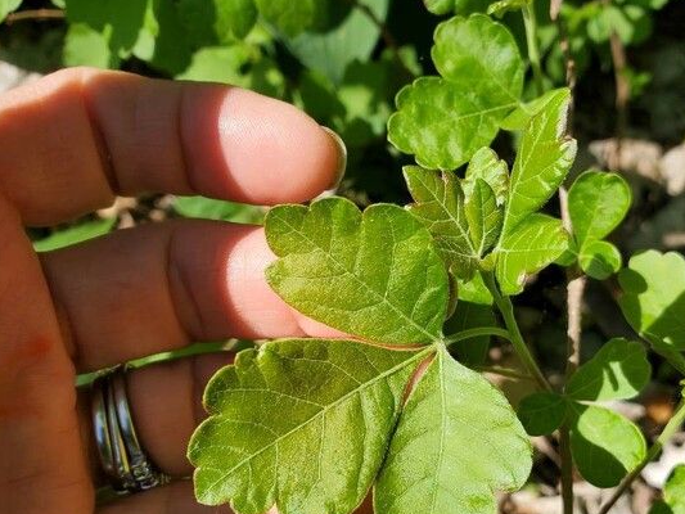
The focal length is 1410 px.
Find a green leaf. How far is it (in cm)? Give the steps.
Pixel: (300, 427)
Opposite edges: (197, 488), (423, 355)
Size in pixels = √((423 − 197)² + (488 − 355)²) = 262 px
Real size ≈ 3.9 cm
Depth = focal length × real size ÷ size in pixels = 1410 × 3.9 ÷ 262 = 21.0 cm
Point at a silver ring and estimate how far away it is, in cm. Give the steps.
Pixel: (120, 437)
Opposite edges: (102, 374), (136, 492)
Size in pixels = √((136 − 102)² + (492 − 374)²) = 123 px
Real size ≈ 2.4 cm
Depth = focal length × real size ÷ size in pixels = 1410 × 2.4 ÷ 123 = 27.5 cm
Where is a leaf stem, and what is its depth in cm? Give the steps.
Pixel: (515, 332)
Opposite edges: (485, 271), (546, 391)
Size in pixels = √((546 − 485)² + (391 − 271)²) = 135 px
Real size ≈ 2.1 cm
Depth = focal length × real size ÷ size in pixels = 1410 × 2.1 ÷ 135 = 21.9 cm
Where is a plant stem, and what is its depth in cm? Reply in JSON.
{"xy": [636, 472], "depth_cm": 23.3}
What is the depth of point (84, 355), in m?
0.275
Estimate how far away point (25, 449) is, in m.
0.252
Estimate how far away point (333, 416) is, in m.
0.213
